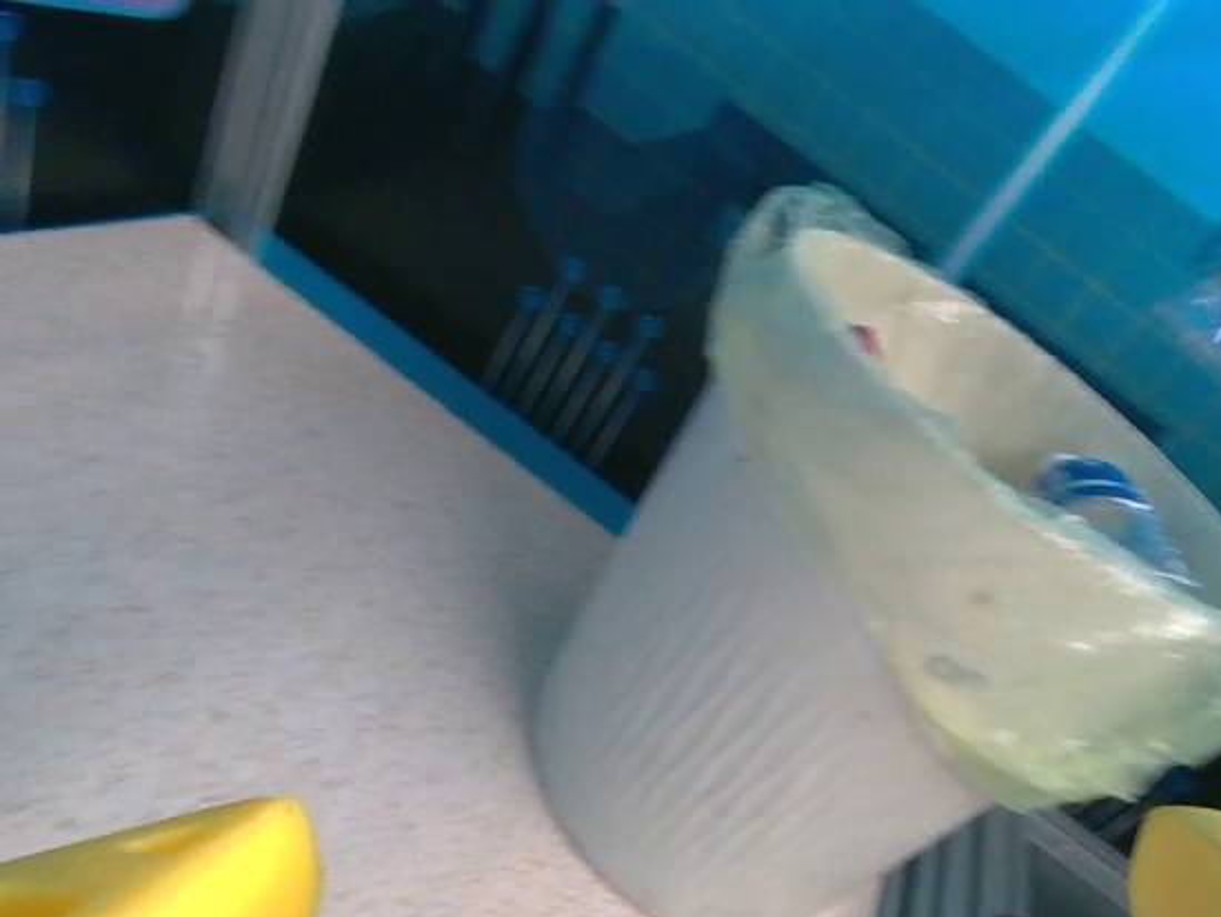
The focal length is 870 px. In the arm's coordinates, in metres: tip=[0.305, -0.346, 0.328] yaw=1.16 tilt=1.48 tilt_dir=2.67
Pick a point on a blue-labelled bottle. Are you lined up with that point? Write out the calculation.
Blue-labelled bottle: at (1100, 494)
Spot straight below the gripper: below the image
Offset right in the image: about 0.224 m
Offset up in the image: about 0.299 m
Image right, in the arm's axes = (cos(yaw), sin(yaw)) = (cos(1.16), sin(1.16)) = (0.399, 0.917)
Image up, in the arm's axes = (-sin(yaw), cos(yaw)) = (-0.917, 0.399)
Move = offset right * image right + offset up * image up = 0.224 * (0.399, 0.917) + 0.299 * (-0.917, 0.399) = (-0.185, 0.325) m
Goal = tip + move = (0.305, -0.346) + (-0.185, 0.325) = (0.120, -0.021) m
Distance to move = sqrt((-0.185)^2 + 0.325^2) = 0.374 m
Lined up (within 0.02 m)? 0.374 >= 0.02, so no
